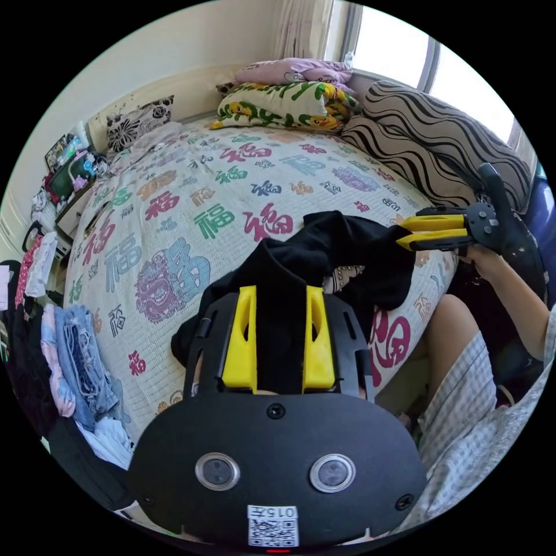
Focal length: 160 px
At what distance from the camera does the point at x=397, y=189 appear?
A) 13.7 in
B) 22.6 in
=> B
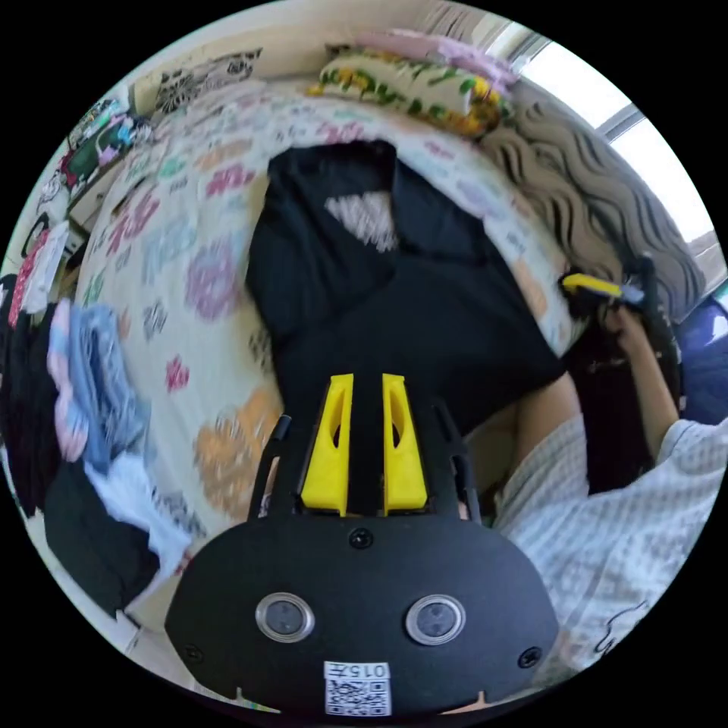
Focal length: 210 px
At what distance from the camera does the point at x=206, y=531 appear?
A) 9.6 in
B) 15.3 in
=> A
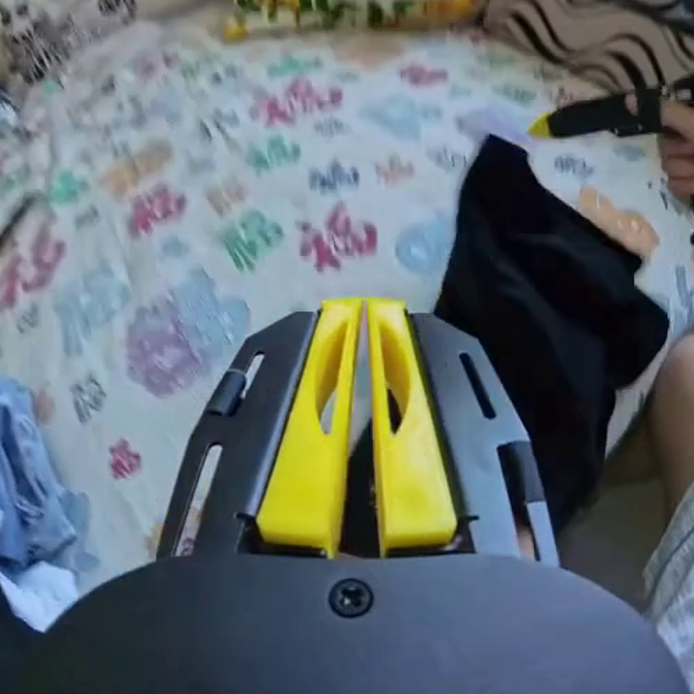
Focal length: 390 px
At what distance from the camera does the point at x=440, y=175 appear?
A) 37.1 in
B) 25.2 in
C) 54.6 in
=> B
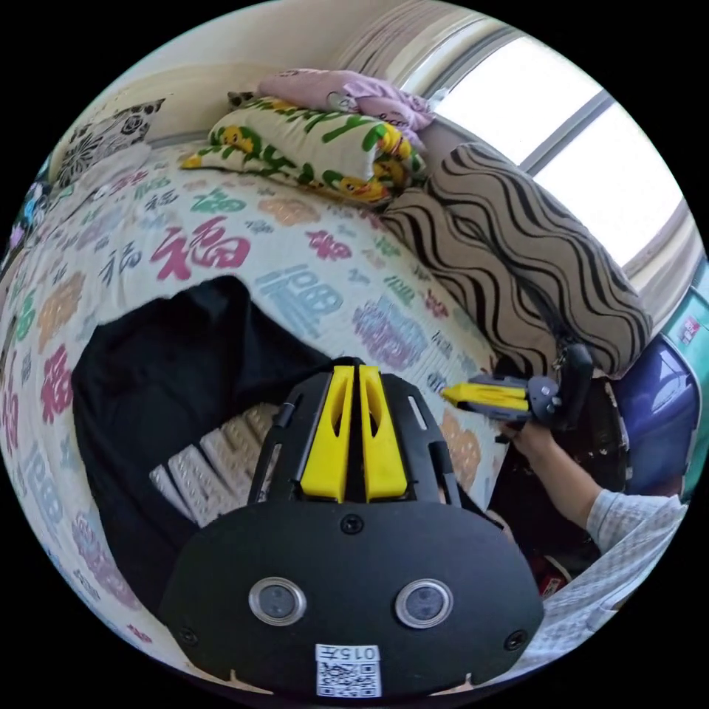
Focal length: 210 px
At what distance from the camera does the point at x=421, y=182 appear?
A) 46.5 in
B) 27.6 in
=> B
